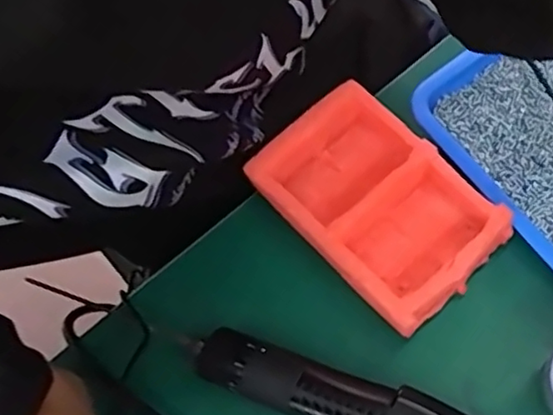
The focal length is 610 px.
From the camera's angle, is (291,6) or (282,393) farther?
(282,393)

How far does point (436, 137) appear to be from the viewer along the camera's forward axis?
391 mm

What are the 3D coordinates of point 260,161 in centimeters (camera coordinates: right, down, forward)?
(-0.7, -2.8, 40.2)

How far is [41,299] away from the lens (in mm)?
478

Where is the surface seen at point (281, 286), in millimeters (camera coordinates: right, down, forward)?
(5, 51, 408)

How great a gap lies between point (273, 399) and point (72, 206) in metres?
0.145

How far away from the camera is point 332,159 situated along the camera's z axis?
42.0 cm

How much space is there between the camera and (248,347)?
36.9 centimetres

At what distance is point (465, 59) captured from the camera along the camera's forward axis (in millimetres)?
408

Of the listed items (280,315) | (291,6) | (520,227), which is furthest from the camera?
(280,315)

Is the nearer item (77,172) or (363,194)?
(77,172)

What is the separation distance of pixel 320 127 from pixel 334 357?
5.80 inches

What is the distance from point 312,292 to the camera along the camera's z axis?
0.405 meters

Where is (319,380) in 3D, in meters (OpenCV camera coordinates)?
(0.025, 0.100, 0.353)

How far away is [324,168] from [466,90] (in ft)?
0.370

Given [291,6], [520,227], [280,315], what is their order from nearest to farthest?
[291,6] < [520,227] < [280,315]

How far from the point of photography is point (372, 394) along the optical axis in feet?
1.114

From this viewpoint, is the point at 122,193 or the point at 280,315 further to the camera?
the point at 280,315

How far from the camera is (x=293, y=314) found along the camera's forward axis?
1.311 feet

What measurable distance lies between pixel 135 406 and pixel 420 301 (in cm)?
17.7

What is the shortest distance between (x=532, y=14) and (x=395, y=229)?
0.618 ft

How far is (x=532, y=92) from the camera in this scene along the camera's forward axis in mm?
399

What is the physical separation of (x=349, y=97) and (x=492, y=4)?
172 mm
